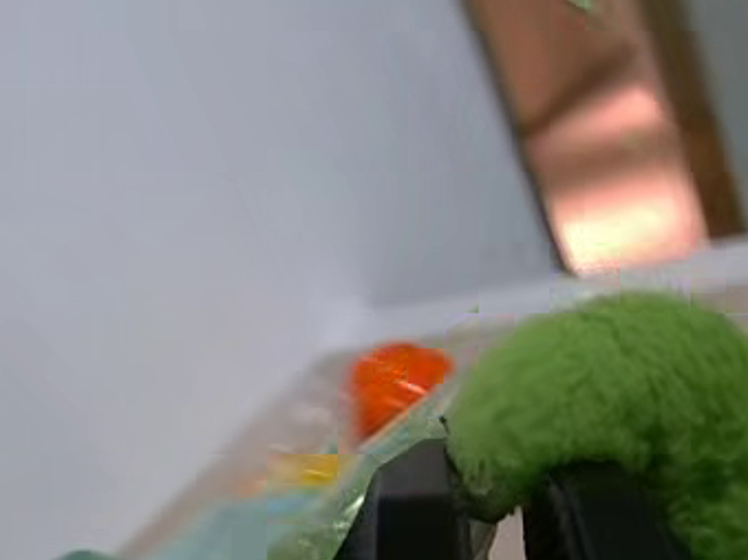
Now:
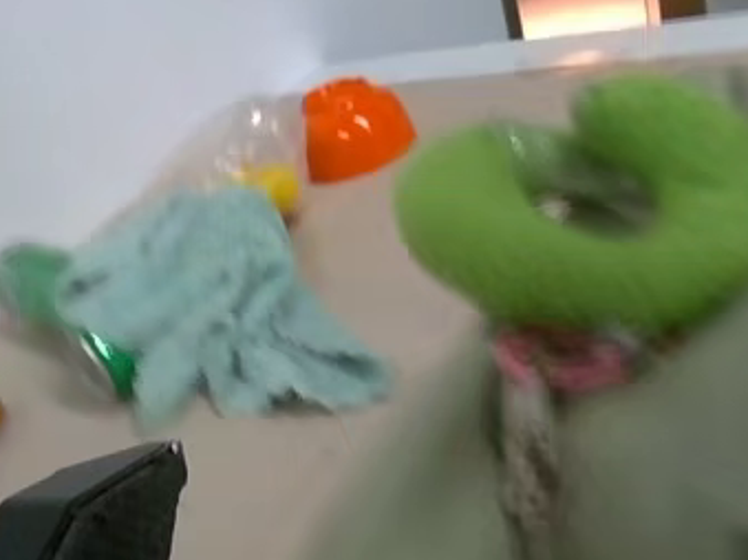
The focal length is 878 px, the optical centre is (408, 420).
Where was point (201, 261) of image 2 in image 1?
out of view
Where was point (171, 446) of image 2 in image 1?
on the gripper
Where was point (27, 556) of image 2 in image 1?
on the gripper
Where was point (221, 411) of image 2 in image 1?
out of view
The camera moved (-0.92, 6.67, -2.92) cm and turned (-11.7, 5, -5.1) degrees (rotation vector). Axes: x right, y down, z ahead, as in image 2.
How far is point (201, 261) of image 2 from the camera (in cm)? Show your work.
Match in image 1: out of view, so can't triangulate
Depth by eye ≈ 47.2 cm
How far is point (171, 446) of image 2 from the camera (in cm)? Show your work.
Match in image 1: it moves with the camera, so can't triangulate
Depth by eye ≈ 10.1 cm
